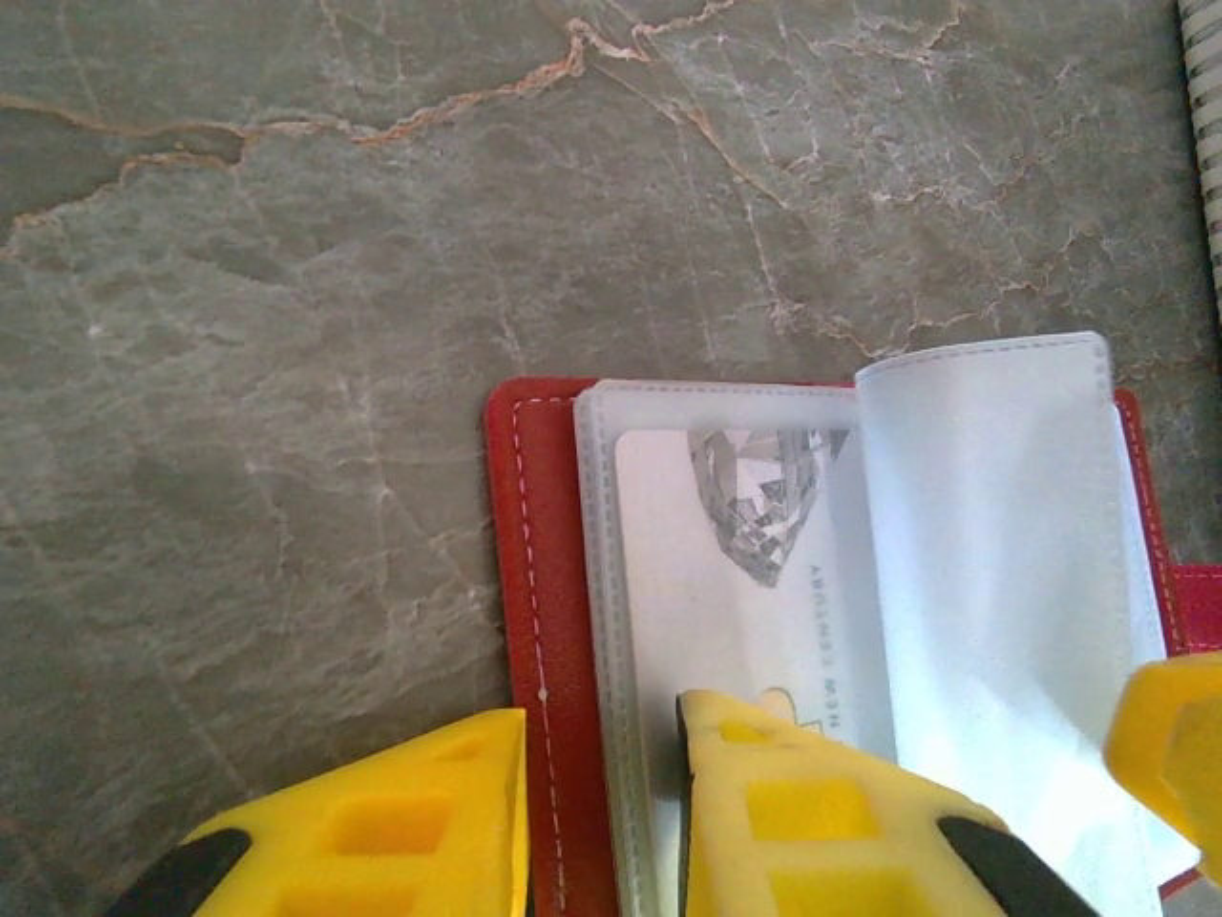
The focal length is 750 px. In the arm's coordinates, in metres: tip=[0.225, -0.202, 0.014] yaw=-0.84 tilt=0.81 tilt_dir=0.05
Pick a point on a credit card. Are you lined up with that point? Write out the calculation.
Credit card: pixel (736, 574)
Where the gripper would land if lowered vertically: (611, 738)
Error right in the picture ~ 0.019 m
Error up in the picture ~ 0.019 m
Picture right, in the arm's axes = (cos(yaw), sin(yaw)) = (cos(-0.84), sin(-0.84)) = (0.667, -0.745)
Picture up, in the arm's axes = (-sin(yaw), cos(yaw)) = (0.745, 0.667)
Move = error right * picture right + error up * picture up = 0.019 * (0.667, -0.745) + 0.019 * (0.745, 0.667) = (0.027, -0.001) m
New position = tip + move = (0.225, -0.202) + (0.027, -0.001) = (0.252, -0.203) m
Length of the move = sqrt(0.027**2 + (-0.001)**2) = 0.027 m
Lined up (within 0.02 m)? 0.027 >= 0.02, so no
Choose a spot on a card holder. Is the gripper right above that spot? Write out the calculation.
Card holder: pixel (520, 574)
Where the gripper would land if lowered vertically: (611, 738)
Error right in the picture ~ -0.010 m
Error up in the picture ~ 0.021 m
Picture right, in the arm's axes = (cos(yaw), sin(yaw)) = (cos(-0.84), sin(-0.84)) = (0.667, -0.745)
Picture up, in the arm's axes = (-sin(yaw), cos(yaw)) = (0.745, 0.667)
Move = error right * picture right + error up * picture up = -0.010 * (0.667, -0.745) + 0.021 * (0.745, 0.667) = (0.009, 0.021) m
New position = tip + move = (0.225, -0.202) + (0.009, 0.021) = (0.234, -0.181) m
Length of the move = sqrt(0.009**2 + 0.021**2) = 0.023 m
Lined up (within 0.02 m)? 0.023 >= 0.02, so no
